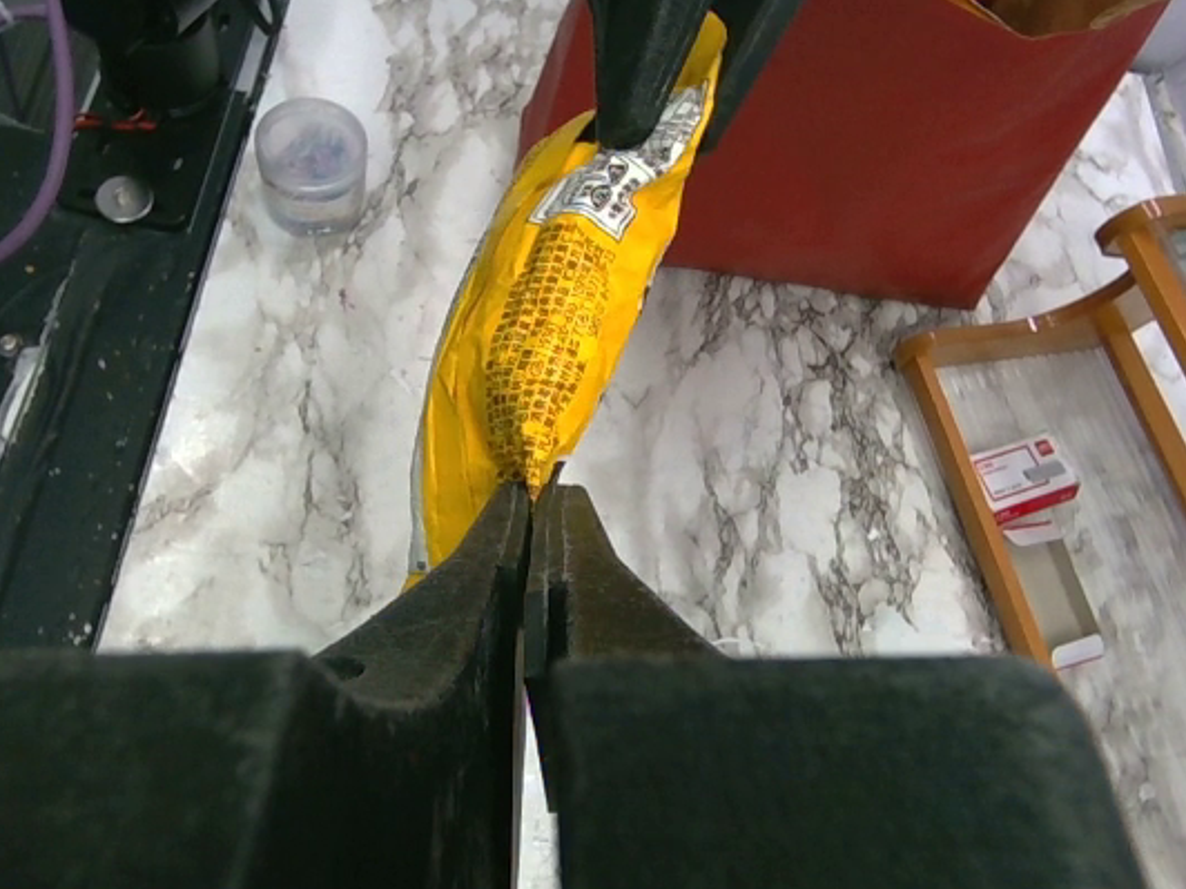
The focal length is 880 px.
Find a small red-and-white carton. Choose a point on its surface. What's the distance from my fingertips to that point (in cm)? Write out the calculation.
Where the fingertips would meet: pixel (539, 499), depth ≈ 14.9 cm
Small red-and-white carton: pixel (1024, 475), depth ≈ 53.0 cm
Ahead = object depth - fingertip depth = 53.0 - 14.9 = 38.1 cm
Right of the fingertips ≈ 27.7 cm
Down from the fingertips ≈ 3.3 cm
Total distance = sqrt(ahead^2 + right^2 + down^2) = sqrt(38.1^2 + 27.7^2 + 3.3^2) = 47.2 cm
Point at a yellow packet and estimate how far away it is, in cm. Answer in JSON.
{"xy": [547, 304], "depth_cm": 15.0}
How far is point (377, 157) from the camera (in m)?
0.544
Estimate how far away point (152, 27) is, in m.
0.439
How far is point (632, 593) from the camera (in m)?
0.095
